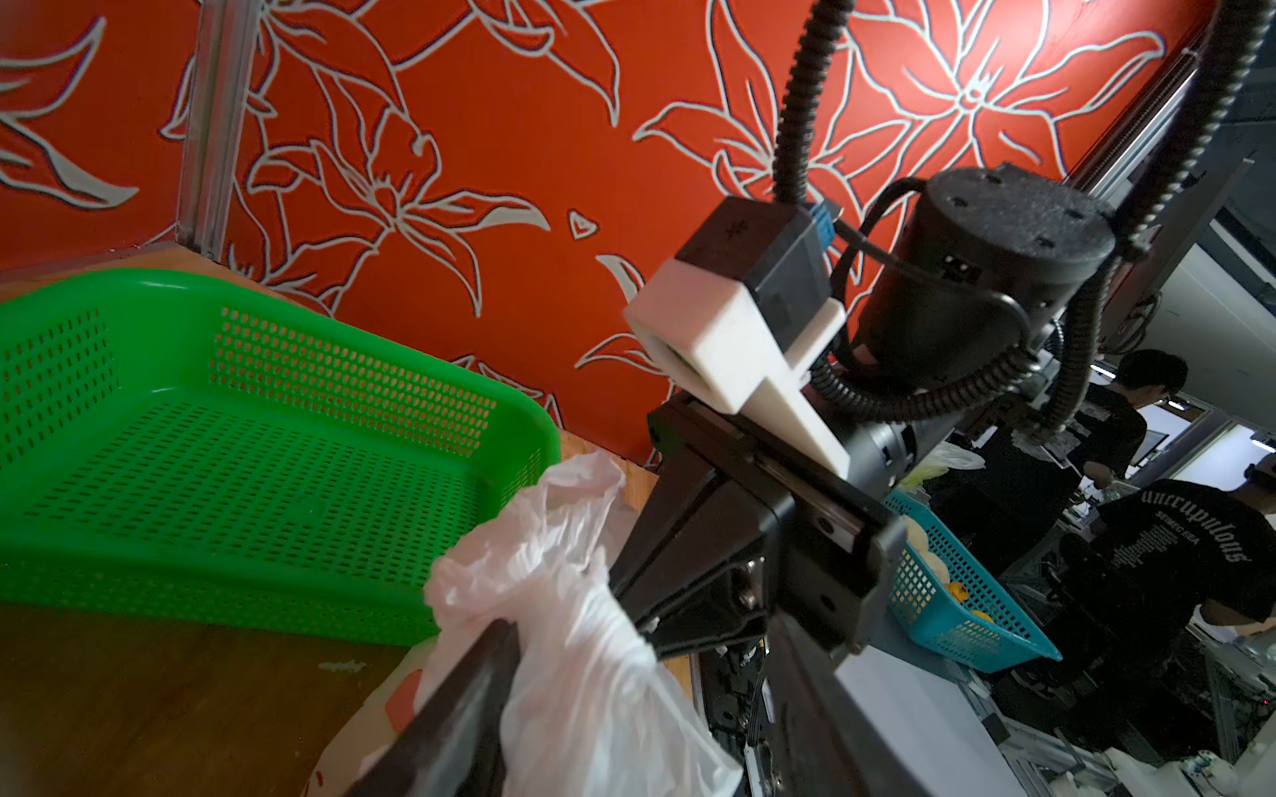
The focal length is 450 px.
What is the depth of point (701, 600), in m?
0.176
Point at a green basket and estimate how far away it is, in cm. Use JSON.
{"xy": [250, 463], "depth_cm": 37.8}
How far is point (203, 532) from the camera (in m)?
0.321
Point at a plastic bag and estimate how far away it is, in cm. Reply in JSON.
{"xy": [605, 728], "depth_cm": 8.2}
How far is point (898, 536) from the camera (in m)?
0.151
